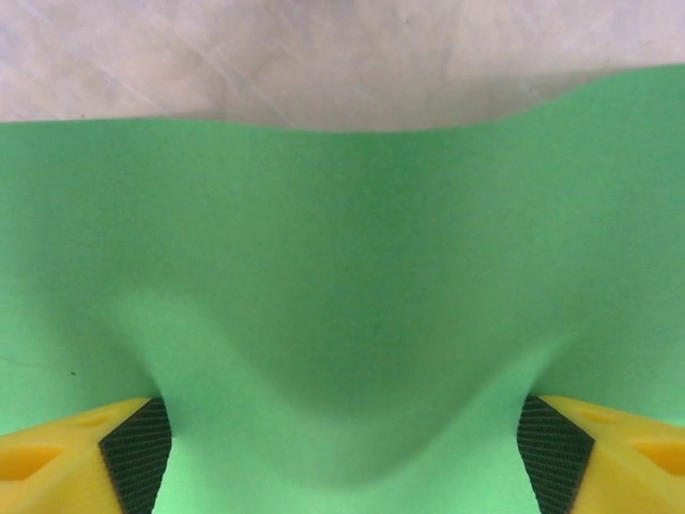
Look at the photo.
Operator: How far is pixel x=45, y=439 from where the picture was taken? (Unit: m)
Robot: ~0.071 m
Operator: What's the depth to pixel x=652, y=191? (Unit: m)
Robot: ~0.067 m
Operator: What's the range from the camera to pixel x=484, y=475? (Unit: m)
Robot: ~0.097 m
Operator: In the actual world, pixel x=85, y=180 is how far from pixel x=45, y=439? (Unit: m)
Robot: ~0.045 m
